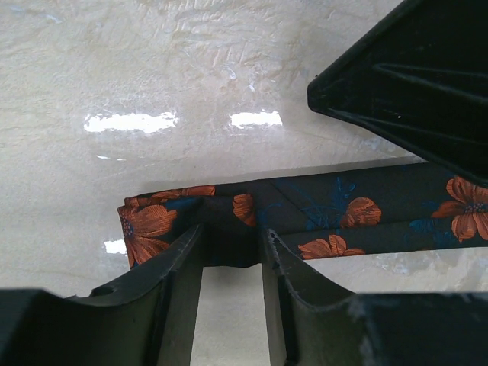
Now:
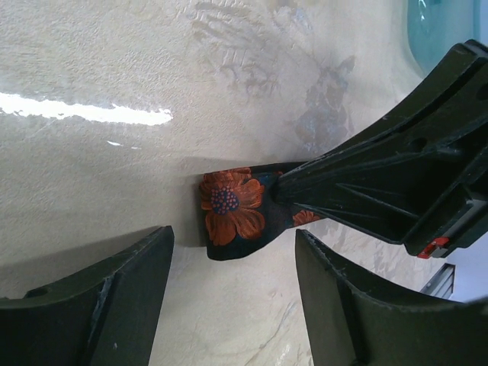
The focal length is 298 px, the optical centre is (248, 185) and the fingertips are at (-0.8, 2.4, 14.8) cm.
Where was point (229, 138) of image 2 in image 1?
[226, 143]
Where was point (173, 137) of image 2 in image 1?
[157, 147]
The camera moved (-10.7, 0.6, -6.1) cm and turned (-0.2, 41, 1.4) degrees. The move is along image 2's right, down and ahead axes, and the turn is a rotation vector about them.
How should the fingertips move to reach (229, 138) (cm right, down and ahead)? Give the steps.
Same point in image 1: (226, 143)
Lens distortion: small
Corrected for the turn = (226, 143) rotated by (0.2, -41, -1.4) degrees = (-54, 128)
Parallax in x = -54 - 229 = -283 px
Pixels from centre = -54 - 248 = -302 px
Depth = (focal length · move right - pixels from centre · move ahead) / parallax = (298 · (-10.7) - (-302) · (-6.1)) / (-283) = (-3188.6 - 1842.2) / (-283) = -5030.8 / (-283) = 17.8 cm
Right of the camera = (x - centre x) · depth / focal length = (229 - 248) · 17.8 / 298 = -1.1 cm
Down from the camera = (y - centre y) · depth / focal length = (138 - 185) · 17.8 / 298 = -2.8 cm
From the fingertips = (right, down, depth) - fingertips = (-1.1, -2.8, 17.8) - (-0.8, 2.4, 14.8) = (-0.3, -5.2, 3.0) cm
Would the fingertips close on that exact spot? no
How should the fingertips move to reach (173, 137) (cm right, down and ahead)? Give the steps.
Same point in image 1: (157, 147)
Lens distortion: small
Corrected for the turn = (157, 147) rotated by (0.2, -41, -1.4) degrees = (-231, 123)
Parallax in x = -231 - 173 = -404 px
Pixels from centre = -231 - 248 = -479 px
Depth = (focal length · move right - pixels from centre · move ahead) / parallax = (298 · (-10.7) - (-479) · (-6.1)) / (-404) = (-3188.6 - 2921.9) / (-404) = -6110.5 / (-404) = 15.1 cm
Right of the camera = (x - centre x) · depth / focal length = (173 - 248) · 15.1 / 298 = -3.8 cm
Down from the camera = (y - centre y) · depth / focal length = (137 - 185) · 15.1 / 298 = -2.4 cm
From the fingertips = (right, down, depth) - fingertips = (-3.8, -2.4, 15.1) - (-0.8, 2.4, 14.8) = (-3.0, -4.8, 0.3) cm
Would the fingertips close on that exact spot? no
